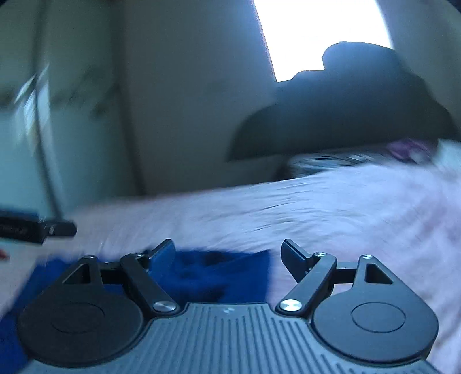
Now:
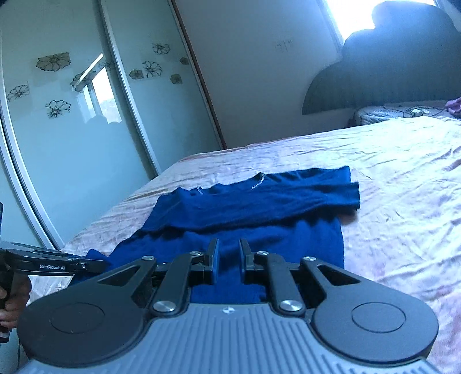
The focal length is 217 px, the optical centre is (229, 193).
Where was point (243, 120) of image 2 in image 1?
[164, 165]
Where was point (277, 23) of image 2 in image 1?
[212, 60]
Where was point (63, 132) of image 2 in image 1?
out of view
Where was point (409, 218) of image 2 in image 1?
hidden
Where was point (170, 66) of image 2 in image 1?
[95, 98]
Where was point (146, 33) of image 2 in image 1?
[78, 57]
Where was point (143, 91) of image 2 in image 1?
[60, 124]
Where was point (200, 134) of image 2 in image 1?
[117, 178]
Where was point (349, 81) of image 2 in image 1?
[282, 127]
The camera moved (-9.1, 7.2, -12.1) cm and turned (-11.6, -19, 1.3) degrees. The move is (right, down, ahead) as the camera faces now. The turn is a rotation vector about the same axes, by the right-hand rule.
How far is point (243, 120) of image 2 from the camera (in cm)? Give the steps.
Same point in image 1: (164, 165)
Lens distortion: small
Corrected for the turn = (164, 165) rotated by (11.6, 19, -1.3) degrees = (236, 121)
Parallax in x = 236 - 243 = -7 px, too small to triangulate
Depth by eye: about 170.9 cm
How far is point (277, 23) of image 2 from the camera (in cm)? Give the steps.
Same point in image 1: (212, 60)
Lens distortion: too large to triangulate
Depth by eye: about 120.0 cm
